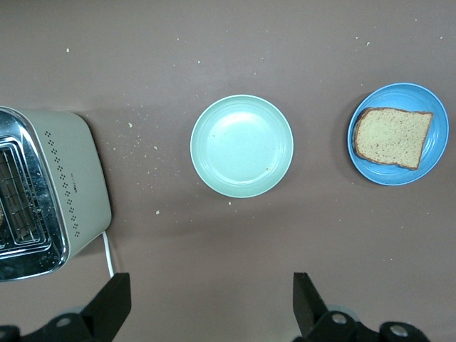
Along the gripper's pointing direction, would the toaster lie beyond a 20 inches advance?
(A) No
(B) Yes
A
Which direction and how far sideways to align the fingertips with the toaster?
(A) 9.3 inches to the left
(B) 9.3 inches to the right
A
